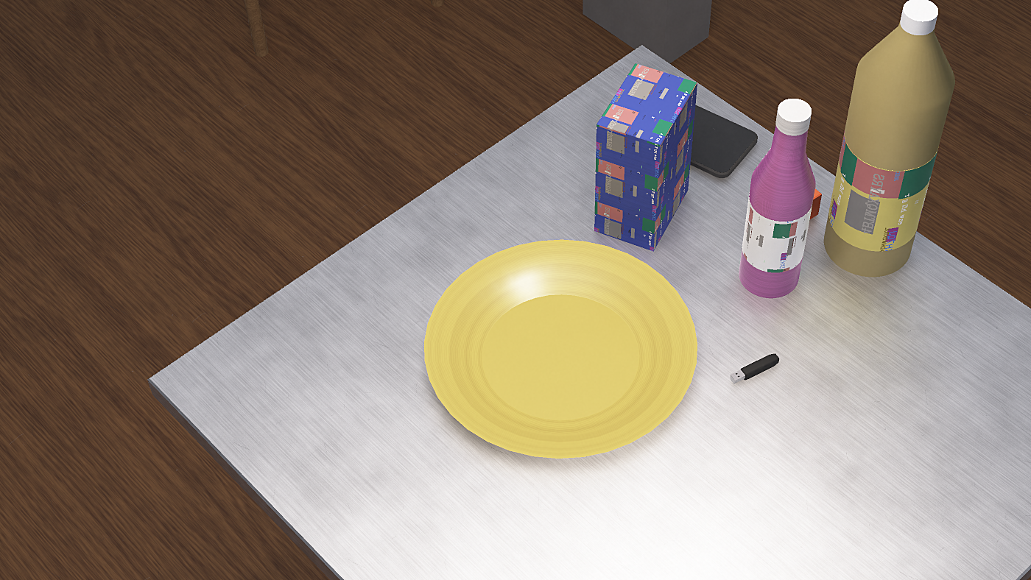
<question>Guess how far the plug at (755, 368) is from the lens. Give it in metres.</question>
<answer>1.49m</answer>
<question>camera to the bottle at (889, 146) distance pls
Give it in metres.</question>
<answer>1.43m</answer>
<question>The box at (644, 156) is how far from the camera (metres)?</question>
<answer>1.50m</answer>
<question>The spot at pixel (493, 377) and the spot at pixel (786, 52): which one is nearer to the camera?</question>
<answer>the spot at pixel (493, 377)</answer>
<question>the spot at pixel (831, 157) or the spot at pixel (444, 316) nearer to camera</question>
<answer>the spot at pixel (444, 316)</answer>
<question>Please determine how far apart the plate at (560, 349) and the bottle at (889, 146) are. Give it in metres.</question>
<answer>0.36m</answer>
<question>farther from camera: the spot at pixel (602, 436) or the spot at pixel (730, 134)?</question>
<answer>the spot at pixel (730, 134)</answer>
